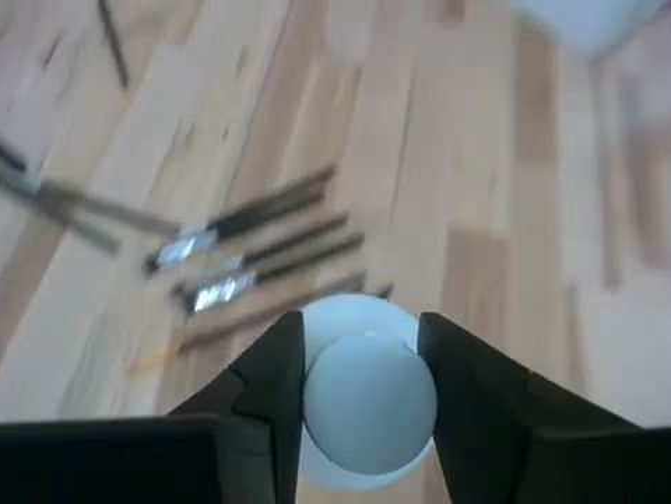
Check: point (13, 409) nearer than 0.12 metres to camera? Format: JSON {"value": false}
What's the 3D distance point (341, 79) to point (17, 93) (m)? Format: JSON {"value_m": 0.260}
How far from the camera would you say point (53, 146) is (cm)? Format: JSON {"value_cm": 33.6}
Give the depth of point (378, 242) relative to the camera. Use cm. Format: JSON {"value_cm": 32.9}
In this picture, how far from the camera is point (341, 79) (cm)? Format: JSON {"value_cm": 39.4}
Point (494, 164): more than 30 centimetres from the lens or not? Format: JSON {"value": true}
